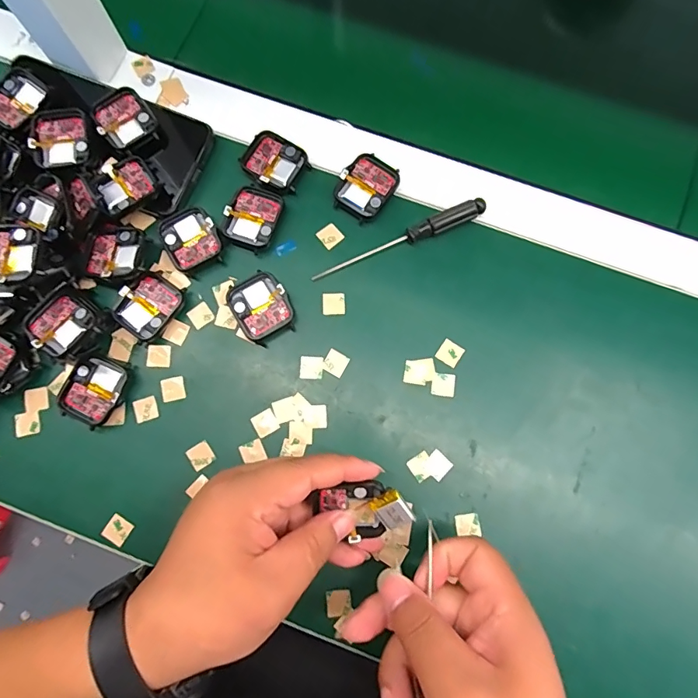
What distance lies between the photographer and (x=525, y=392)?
0.31 m

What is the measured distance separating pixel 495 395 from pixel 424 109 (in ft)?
3.45

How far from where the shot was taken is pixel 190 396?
309mm

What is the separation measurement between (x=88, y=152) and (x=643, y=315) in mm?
406

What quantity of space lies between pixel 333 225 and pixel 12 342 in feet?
0.76

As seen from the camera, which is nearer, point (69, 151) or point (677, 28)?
point (69, 151)

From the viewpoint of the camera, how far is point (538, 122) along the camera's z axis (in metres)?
1.31

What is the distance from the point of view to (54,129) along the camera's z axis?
12.25 inches

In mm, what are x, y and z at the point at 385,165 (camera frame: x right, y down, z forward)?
(27, -134, 329)

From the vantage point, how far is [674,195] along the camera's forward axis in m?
1.80

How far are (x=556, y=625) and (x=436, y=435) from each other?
0.14 meters

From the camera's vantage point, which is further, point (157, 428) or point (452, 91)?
point (452, 91)

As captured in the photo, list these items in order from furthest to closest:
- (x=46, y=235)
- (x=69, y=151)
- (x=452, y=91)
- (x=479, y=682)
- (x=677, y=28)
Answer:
(x=677, y=28)
(x=452, y=91)
(x=69, y=151)
(x=46, y=235)
(x=479, y=682)

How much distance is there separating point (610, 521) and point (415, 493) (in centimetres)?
12.8

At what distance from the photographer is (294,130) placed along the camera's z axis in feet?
1.11

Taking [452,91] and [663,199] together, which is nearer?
[452,91]

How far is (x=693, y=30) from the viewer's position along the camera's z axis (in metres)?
1.68

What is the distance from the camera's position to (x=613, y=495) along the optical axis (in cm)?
29.7

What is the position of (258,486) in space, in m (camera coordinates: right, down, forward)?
(-0.046, 0.070, 0.228)

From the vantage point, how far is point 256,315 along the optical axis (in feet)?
1.02

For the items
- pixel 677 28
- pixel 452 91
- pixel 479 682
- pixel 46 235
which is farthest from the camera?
pixel 677 28

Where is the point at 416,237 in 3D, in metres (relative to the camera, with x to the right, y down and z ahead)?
(0.048, -0.079, 0.321)

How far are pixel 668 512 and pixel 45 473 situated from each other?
414 mm
